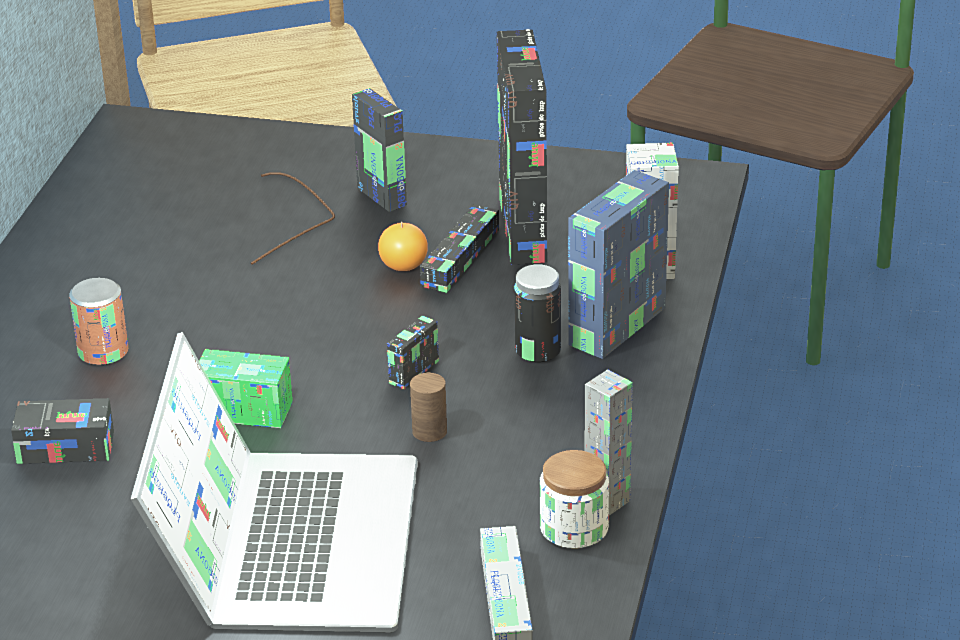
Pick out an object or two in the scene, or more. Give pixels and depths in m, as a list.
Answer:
- box (459, 248): 3.503 m

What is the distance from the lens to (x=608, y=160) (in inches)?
149.17

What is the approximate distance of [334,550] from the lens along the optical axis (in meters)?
2.96

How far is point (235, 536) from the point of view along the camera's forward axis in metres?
2.98

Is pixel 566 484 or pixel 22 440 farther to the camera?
pixel 22 440

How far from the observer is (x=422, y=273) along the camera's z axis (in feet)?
11.39

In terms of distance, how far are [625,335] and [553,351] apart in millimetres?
118

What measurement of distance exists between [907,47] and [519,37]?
1.15 meters

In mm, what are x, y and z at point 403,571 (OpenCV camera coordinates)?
(-98, 322, 2922)

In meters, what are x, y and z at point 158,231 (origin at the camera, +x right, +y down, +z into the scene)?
(-0.512, -0.141, 3.634)

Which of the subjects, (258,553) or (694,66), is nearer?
(258,553)

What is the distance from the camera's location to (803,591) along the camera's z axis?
12.577ft

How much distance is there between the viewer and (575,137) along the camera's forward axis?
5112mm

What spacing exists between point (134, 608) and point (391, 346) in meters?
0.57

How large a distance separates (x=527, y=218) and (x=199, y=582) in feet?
2.98

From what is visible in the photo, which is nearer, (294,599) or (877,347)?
(294,599)

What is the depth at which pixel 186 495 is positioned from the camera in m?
2.88

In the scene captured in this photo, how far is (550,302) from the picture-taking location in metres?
3.25
